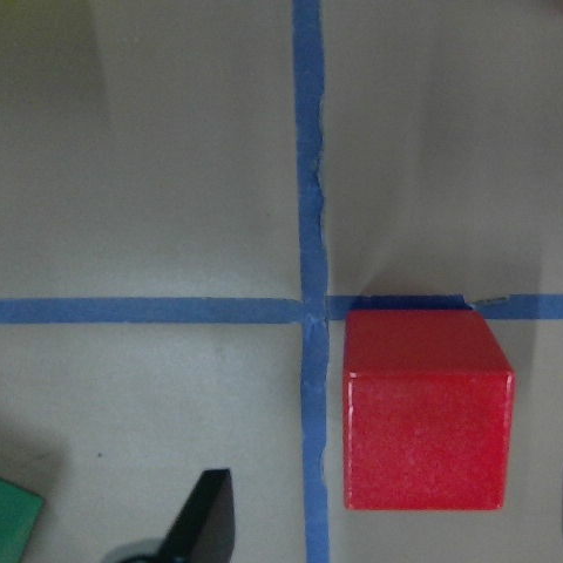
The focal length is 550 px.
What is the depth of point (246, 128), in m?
0.181
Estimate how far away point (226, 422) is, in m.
0.213
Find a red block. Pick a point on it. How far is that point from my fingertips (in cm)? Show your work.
Where the fingertips would meet: pixel (394, 477), depth ~ 16.0 cm
Red block: pixel (428, 374), depth ~ 15.5 cm
Forward = object depth - fingertip depth = 15.5 - 16.0 = -0.5 cm
Right of the fingertips ~ 0.9 cm
Down from the fingertips ~ -3.1 cm
Total distance = sqrt(forward**2 + right**2 + down**2) = sqrt((-0.5)**2 + 0.9**2 + (-3.1)**2) = 3.3 cm
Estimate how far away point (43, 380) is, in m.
0.208
